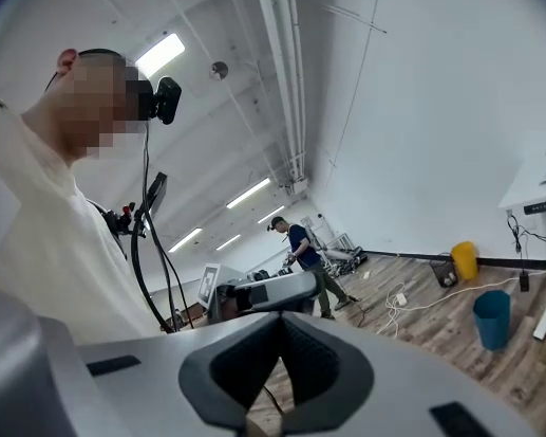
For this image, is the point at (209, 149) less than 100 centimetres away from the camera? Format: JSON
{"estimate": false}
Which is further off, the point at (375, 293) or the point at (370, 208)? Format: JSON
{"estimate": "point at (370, 208)"}
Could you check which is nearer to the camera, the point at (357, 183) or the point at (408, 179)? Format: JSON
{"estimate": "point at (408, 179)"}
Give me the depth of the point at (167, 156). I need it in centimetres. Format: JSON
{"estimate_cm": 265}
